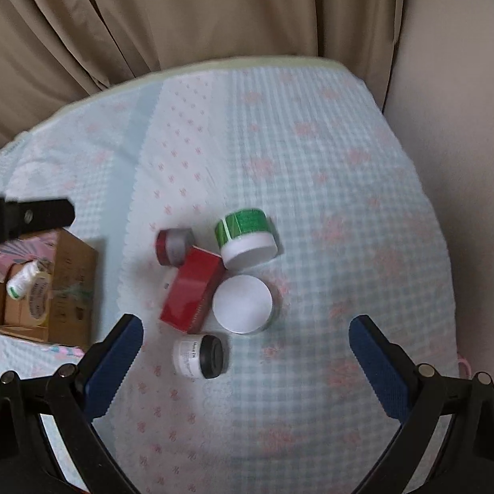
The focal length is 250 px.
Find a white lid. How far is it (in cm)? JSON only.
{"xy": [242, 302], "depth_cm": 28.8}
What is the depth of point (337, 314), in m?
0.290
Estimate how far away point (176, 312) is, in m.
0.287
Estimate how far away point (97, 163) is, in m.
0.460
